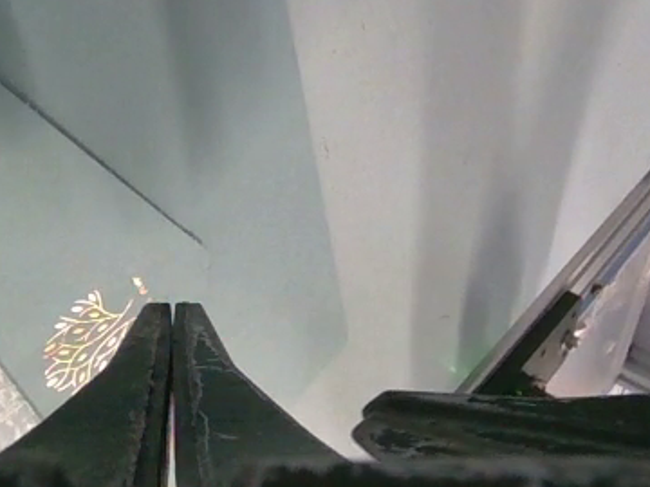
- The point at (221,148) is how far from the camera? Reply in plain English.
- The point at (221,148) appears at a camera distance of 20.9 cm.
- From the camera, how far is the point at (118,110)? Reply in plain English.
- The camera is separated from the point at (118,110) by 17.3 cm.
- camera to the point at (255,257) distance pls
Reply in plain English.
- The distance between the lens and the point at (255,257) is 24.4 cm.
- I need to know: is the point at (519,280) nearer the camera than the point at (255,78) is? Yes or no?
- no
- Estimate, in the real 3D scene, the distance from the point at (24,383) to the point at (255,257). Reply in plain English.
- The point at (24,383) and the point at (255,257) are 8.5 cm apart.
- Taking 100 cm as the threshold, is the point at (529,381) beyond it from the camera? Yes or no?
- no
